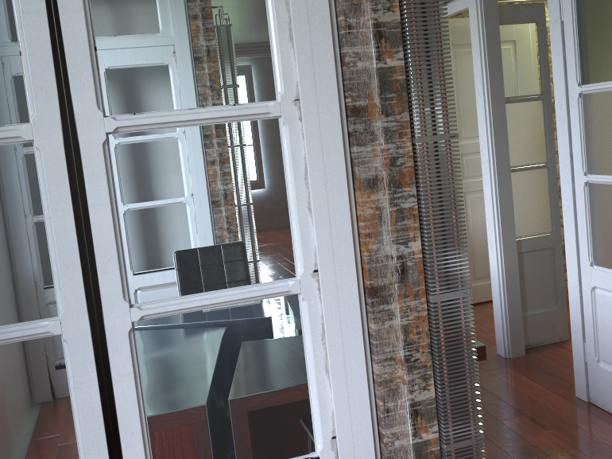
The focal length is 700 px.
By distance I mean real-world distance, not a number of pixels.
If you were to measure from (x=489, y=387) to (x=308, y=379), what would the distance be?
2485mm

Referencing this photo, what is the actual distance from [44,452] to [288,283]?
0.66 m

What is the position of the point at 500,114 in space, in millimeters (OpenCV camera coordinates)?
(1175, -696, 4185)

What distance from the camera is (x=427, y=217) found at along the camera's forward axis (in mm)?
1740

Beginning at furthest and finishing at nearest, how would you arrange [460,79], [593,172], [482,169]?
[460,79] → [482,169] → [593,172]

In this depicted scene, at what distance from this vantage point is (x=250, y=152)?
1673 mm

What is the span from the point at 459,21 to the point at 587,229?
2.56m

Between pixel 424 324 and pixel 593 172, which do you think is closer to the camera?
pixel 424 324

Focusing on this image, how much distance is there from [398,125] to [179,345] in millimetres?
746

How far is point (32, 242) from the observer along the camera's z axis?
158 cm

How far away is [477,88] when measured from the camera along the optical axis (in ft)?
13.9

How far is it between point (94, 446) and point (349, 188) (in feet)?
2.74

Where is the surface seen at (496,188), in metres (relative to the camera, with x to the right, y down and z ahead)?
(1.16, -0.25, 4.24)

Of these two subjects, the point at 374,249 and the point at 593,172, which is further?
the point at 593,172

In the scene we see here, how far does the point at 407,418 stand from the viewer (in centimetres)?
181

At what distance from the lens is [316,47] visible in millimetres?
1658

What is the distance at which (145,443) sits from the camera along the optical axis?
1.68 m

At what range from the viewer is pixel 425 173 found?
5.70 feet

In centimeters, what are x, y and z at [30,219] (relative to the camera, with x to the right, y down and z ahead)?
(-60, -2, 157)

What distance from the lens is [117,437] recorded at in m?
1.65

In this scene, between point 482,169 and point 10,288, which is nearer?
point 10,288

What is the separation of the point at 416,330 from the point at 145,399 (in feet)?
2.22

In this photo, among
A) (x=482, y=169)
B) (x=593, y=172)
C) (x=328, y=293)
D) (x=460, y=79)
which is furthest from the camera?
(x=460, y=79)
